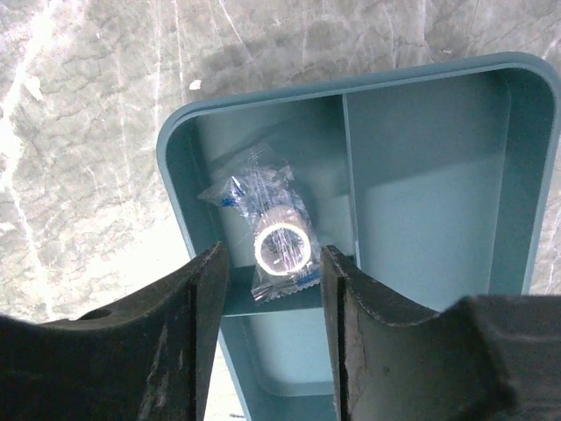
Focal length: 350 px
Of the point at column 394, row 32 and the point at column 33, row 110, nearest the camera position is the point at column 394, row 32.
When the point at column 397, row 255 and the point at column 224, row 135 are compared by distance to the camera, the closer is the point at column 224, row 135.
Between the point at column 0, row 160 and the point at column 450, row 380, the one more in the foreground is the point at column 450, row 380.
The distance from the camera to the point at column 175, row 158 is 15 cm.
